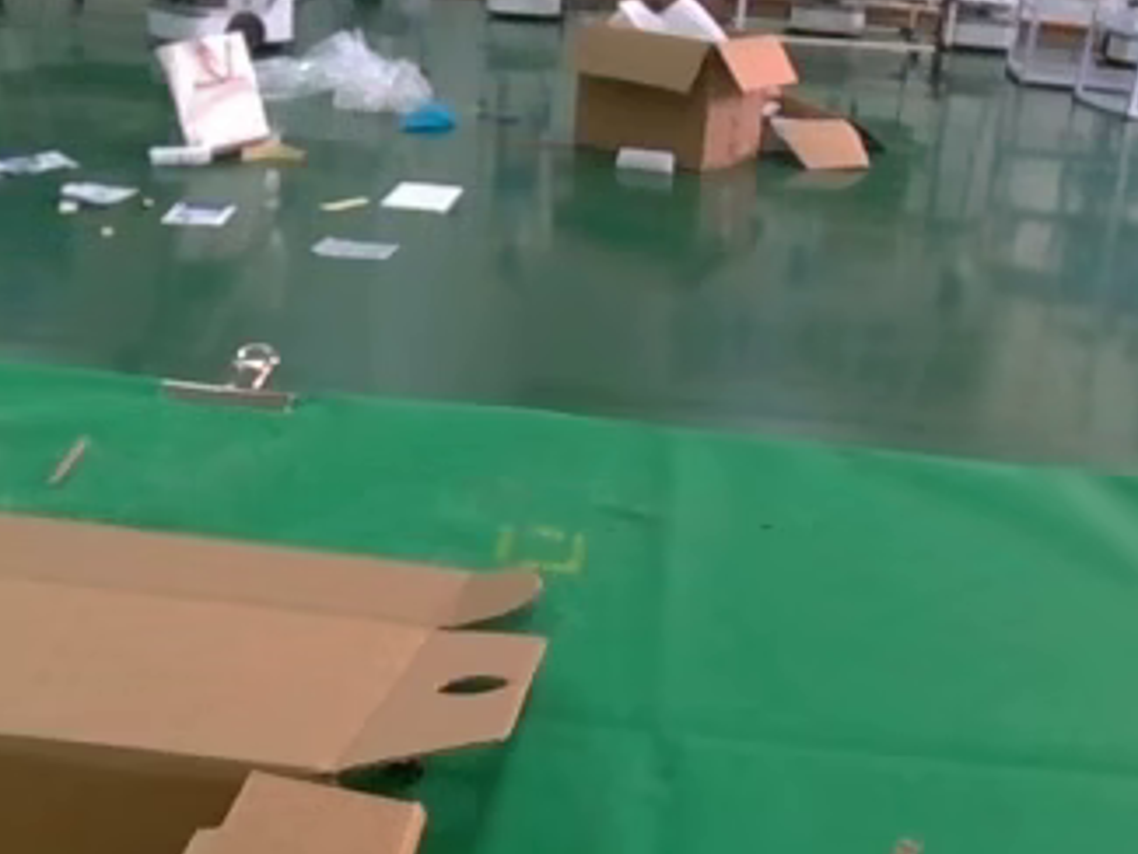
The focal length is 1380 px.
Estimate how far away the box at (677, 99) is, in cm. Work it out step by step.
Real span: about 57.3 cm
Endpoints: (575, 91), (763, 106)
Span in the image = sqrt((763 - 575)^2 + (106 - 91)^2) = 189 px
Distance from the camera = focal length * real span / span in the image = 1380 * 57.3 / 189 = 418.4 cm
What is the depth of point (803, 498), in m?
0.697
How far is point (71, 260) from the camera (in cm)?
307.5
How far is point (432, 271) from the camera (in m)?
3.195
